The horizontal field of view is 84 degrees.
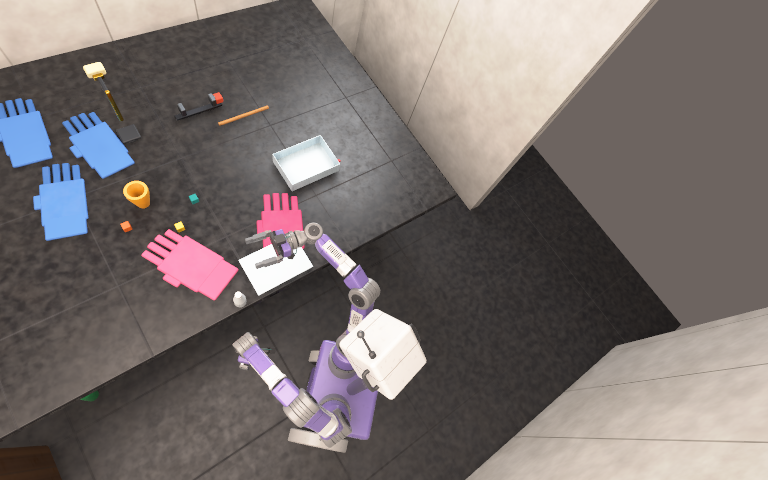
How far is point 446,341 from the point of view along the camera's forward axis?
10.573 feet

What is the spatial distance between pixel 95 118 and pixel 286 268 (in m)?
1.372

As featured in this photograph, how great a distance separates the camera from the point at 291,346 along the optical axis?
297.0 cm

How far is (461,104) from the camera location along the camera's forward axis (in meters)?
3.227

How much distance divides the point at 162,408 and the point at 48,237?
1.224 metres

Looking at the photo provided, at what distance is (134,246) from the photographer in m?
2.180

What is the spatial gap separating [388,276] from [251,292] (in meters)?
1.327

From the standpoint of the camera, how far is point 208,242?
2269mm

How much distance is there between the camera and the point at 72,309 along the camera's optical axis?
2006 mm

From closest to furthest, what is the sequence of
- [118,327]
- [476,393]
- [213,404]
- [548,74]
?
[118,327], [548,74], [213,404], [476,393]

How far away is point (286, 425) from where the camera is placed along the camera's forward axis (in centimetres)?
276.9

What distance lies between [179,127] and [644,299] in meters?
3.867

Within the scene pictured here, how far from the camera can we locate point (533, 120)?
8.992 feet

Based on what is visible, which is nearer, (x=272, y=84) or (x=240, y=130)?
(x=240, y=130)

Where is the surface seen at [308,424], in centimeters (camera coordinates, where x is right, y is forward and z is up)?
(-25.6, 146.0, -62.5)

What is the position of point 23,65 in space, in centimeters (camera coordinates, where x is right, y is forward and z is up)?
(-204.8, 244.7, 99.1)

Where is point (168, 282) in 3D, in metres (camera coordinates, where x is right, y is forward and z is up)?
(-1.068, 2.134, -0.211)

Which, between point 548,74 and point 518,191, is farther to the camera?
point 518,191

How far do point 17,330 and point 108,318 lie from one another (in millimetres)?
360

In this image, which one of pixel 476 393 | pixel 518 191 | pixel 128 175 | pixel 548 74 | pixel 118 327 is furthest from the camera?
pixel 518 191

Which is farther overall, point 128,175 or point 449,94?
point 449,94

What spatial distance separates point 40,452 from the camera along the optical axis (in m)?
2.340

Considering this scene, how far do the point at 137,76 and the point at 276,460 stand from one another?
8.161 feet
